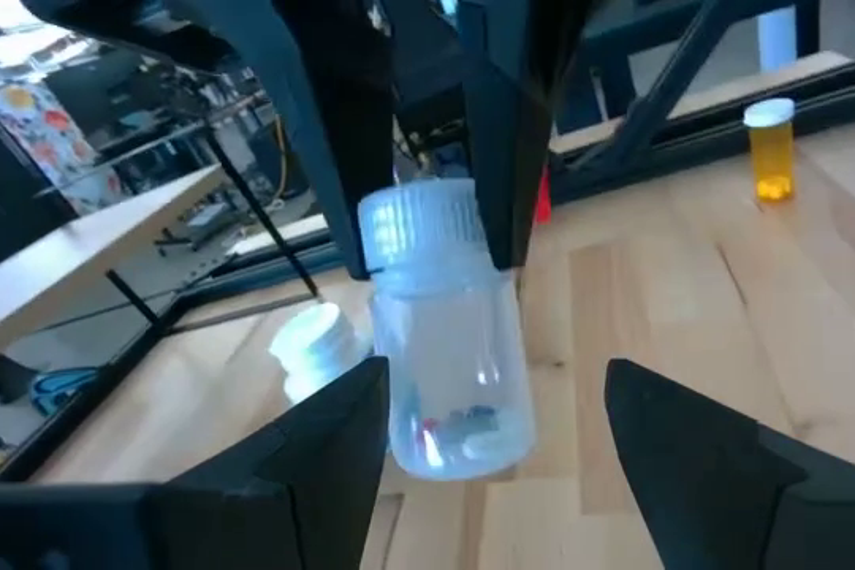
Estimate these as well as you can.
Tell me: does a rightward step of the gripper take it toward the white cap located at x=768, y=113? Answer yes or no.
Yes

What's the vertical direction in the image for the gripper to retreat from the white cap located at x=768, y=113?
Down

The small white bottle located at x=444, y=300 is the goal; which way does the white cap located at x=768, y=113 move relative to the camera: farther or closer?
Closer

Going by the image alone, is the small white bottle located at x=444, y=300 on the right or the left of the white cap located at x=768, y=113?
Left

